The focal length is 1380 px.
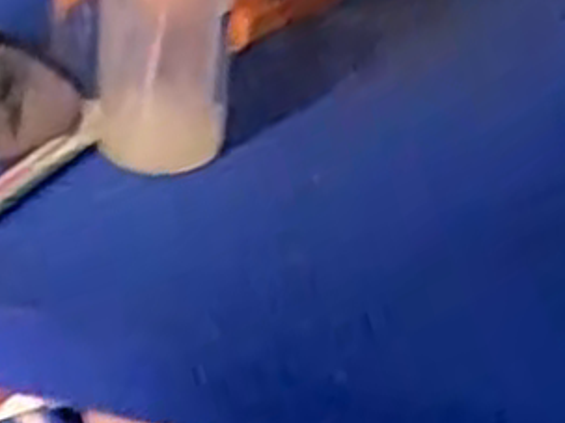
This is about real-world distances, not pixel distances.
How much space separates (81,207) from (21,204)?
0.03 m

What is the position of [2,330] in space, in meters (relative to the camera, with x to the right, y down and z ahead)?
(-0.144, 0.061, 0.700)

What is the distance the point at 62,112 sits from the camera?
804mm

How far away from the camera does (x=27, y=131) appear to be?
0.79 m

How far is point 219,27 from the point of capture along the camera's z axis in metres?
0.77

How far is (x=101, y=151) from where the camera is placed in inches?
30.86

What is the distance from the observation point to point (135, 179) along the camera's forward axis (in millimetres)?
782

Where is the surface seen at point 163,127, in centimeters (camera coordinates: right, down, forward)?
(-7.0, -4.9, 80.4)

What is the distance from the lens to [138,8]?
760mm

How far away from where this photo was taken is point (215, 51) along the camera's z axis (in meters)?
0.78

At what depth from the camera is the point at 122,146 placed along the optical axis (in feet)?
2.67

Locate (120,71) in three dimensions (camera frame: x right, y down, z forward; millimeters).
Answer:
(-94, -81, 791)

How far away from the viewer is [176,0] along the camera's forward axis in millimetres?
749
